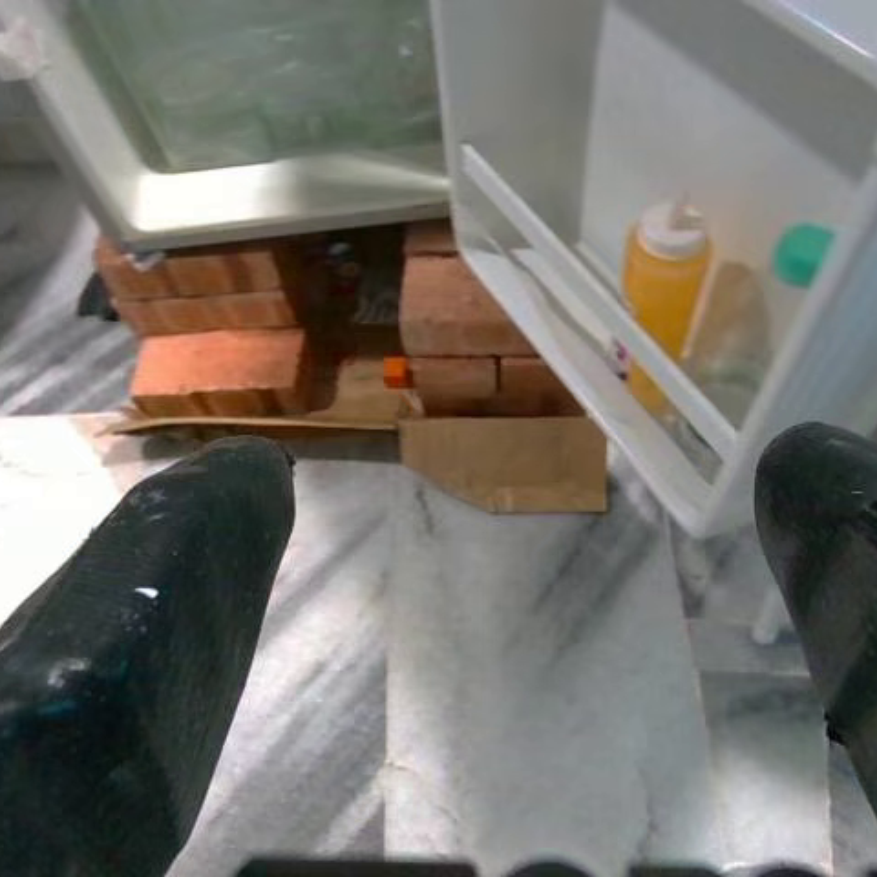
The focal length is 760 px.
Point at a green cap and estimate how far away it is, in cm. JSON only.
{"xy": [799, 251], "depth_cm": 39.4}
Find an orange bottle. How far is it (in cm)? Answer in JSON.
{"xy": [669, 274], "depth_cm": 44.1}
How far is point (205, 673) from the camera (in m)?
0.07
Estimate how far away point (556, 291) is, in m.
0.57
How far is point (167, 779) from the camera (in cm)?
6.7
